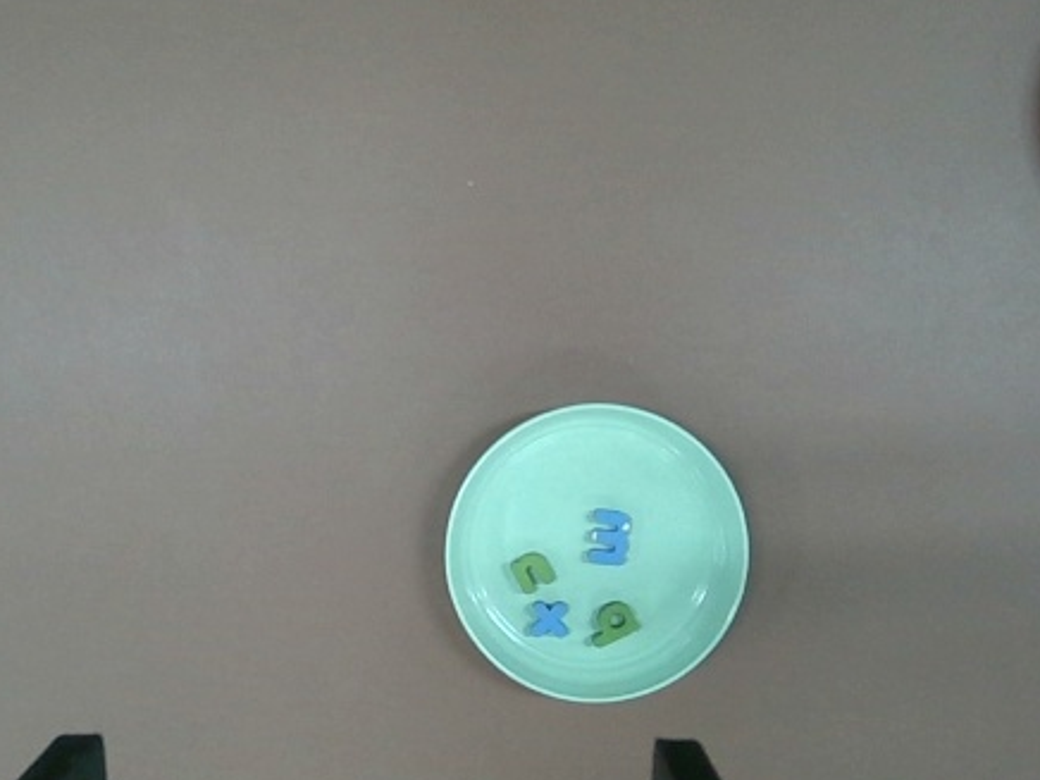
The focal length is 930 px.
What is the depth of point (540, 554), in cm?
63.1
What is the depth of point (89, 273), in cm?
62.7
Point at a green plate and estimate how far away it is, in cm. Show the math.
Pixel: (597, 537)
Endpoints: (447, 553), (747, 553)
Apparent size = 747 - 447 = 300 px
Actual size ≈ 19.9 cm
Distance from the camera = focal length × actual size / apparent size = 930 × 19.9 / 300 = 61.7 cm
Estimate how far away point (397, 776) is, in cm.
65.0
